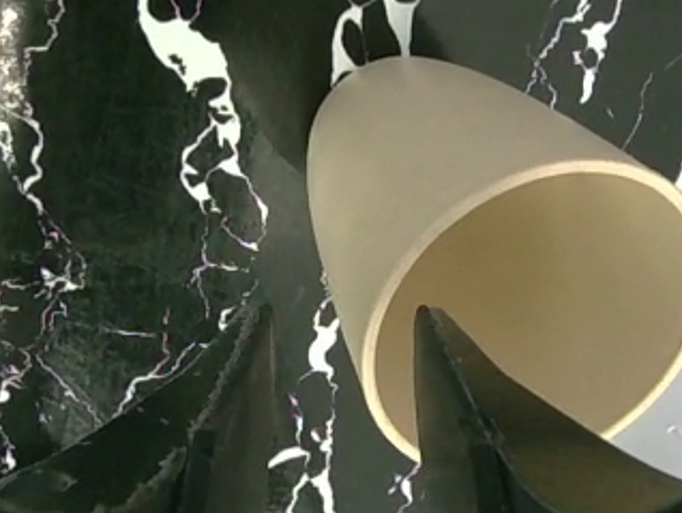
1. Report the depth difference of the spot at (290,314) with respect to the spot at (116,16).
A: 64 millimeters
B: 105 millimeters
A
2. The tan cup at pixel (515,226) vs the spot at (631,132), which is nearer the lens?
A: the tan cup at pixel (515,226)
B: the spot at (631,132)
A
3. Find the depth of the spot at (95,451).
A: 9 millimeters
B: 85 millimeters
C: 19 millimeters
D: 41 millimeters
B
